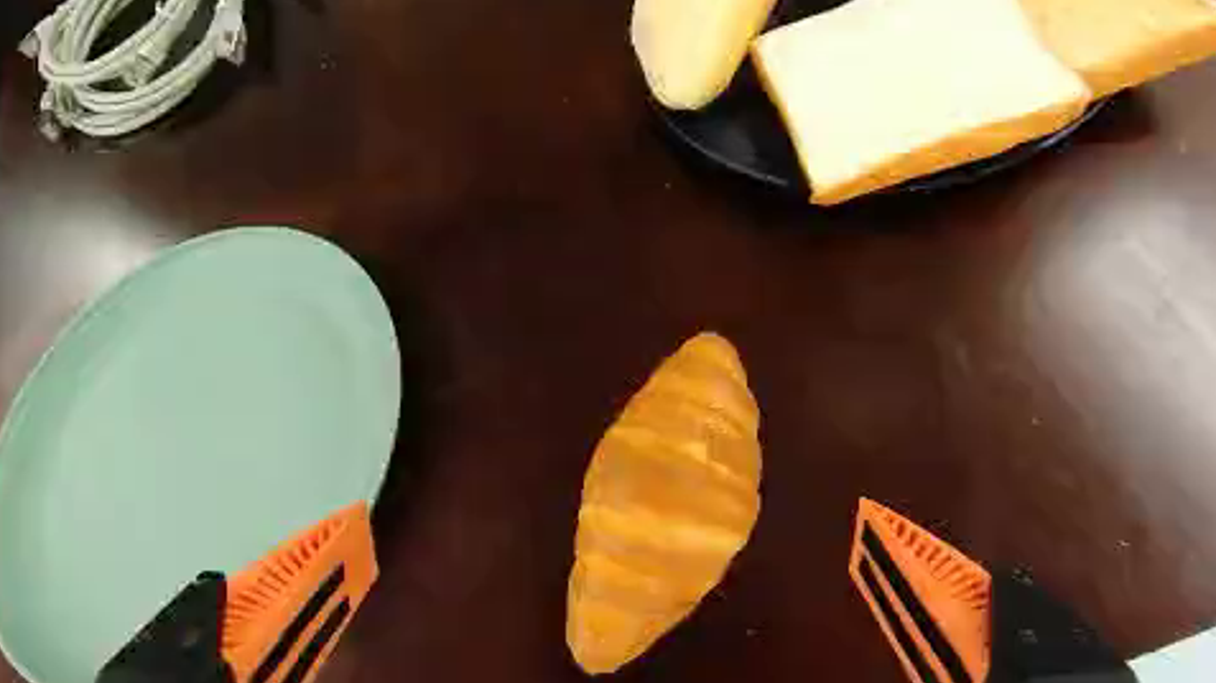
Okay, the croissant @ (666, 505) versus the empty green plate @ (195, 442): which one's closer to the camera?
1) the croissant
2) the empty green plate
1) the croissant
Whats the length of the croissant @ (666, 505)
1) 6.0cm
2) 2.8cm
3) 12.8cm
3) 12.8cm
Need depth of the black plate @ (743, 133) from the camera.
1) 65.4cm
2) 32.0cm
2) 32.0cm
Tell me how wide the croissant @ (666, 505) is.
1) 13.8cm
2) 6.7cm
2) 6.7cm
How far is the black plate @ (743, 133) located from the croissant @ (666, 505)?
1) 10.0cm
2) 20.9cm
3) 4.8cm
2) 20.9cm
